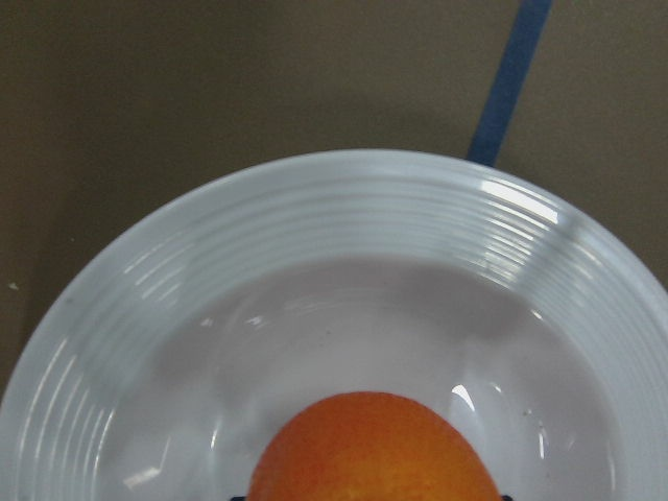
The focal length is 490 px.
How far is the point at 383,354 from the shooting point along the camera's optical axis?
162 millimetres

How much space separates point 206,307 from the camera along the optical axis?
139mm

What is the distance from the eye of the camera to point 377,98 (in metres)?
0.159

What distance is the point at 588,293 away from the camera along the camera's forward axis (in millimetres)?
136

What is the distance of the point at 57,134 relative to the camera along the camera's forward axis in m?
0.156

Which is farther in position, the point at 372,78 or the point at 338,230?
the point at 372,78

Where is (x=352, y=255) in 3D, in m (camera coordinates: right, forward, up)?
(0.005, 0.138, -0.001)

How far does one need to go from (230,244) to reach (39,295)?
0.258 ft

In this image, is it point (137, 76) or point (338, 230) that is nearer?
point (338, 230)

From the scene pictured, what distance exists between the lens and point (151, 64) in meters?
0.154

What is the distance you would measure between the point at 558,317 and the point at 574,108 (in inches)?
2.85

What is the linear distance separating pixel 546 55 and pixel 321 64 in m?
0.074

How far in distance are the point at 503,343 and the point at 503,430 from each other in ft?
0.111

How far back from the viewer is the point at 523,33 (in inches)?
6.23

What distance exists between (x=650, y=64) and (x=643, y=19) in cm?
1.5

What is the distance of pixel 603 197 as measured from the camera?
0.166 metres

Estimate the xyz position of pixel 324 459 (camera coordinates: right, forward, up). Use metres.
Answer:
(-0.003, 0.116, -0.049)

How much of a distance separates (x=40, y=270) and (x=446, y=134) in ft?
0.466

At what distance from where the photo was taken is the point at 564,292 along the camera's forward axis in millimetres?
137

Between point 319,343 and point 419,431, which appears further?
point 319,343

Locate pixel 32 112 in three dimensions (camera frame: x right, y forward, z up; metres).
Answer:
(-0.096, 0.154, 0.045)
